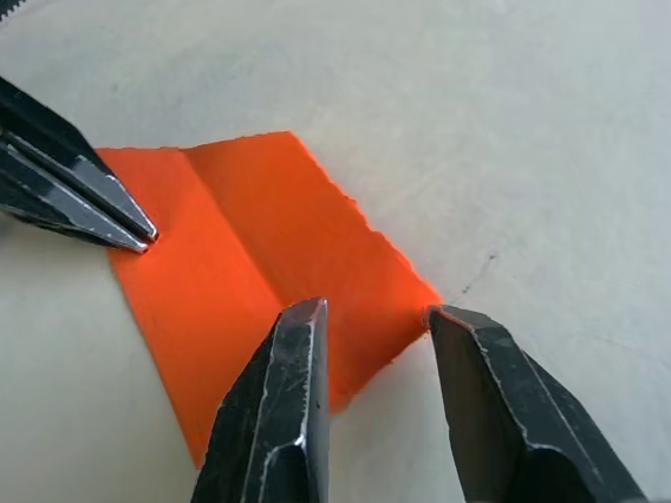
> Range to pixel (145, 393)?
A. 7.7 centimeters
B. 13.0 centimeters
B
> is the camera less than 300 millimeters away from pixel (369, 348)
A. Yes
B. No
A
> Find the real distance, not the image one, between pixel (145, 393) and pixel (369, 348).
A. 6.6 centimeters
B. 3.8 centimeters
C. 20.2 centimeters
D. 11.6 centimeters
A
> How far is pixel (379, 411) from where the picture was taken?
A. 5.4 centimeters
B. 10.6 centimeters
B
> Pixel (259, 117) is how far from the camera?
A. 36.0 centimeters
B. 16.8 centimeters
B
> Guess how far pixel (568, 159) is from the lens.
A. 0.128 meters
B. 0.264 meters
A
